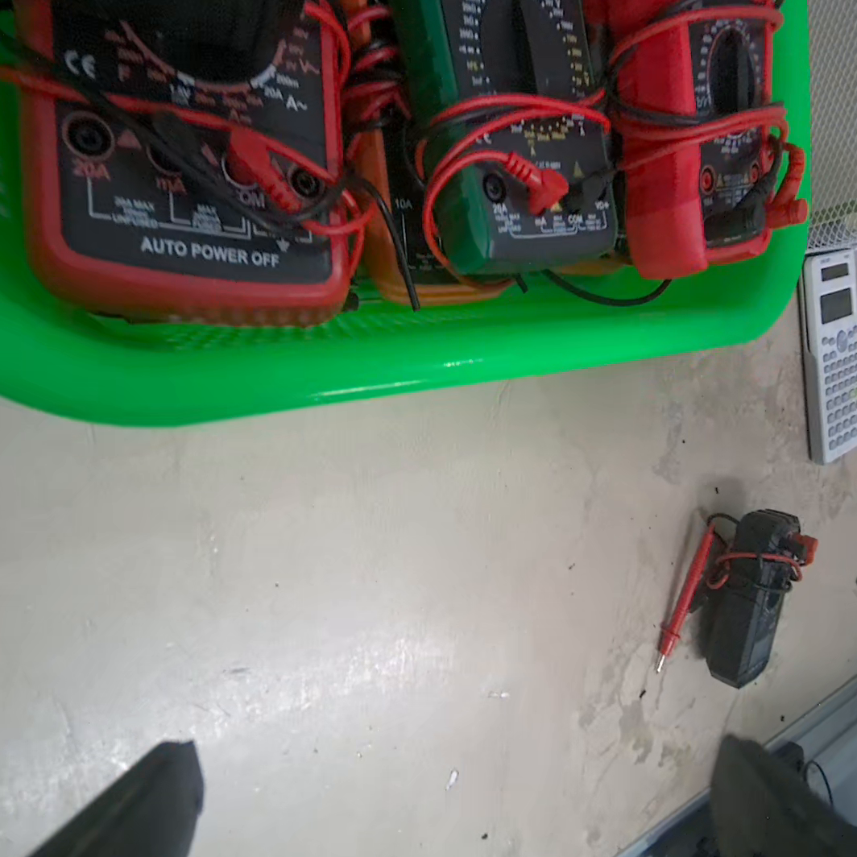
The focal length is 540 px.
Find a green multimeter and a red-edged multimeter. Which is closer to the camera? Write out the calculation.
Green multimeter: at (482, 43), depth ~ 18.6 cm
Red-edged multimeter: at (713, 191), depth ~ 23.1 cm
Compare the depths: 18.6 < 23.1
Answer: green multimeter
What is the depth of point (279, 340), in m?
0.156
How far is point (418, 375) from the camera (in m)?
0.169
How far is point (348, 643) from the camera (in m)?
0.263
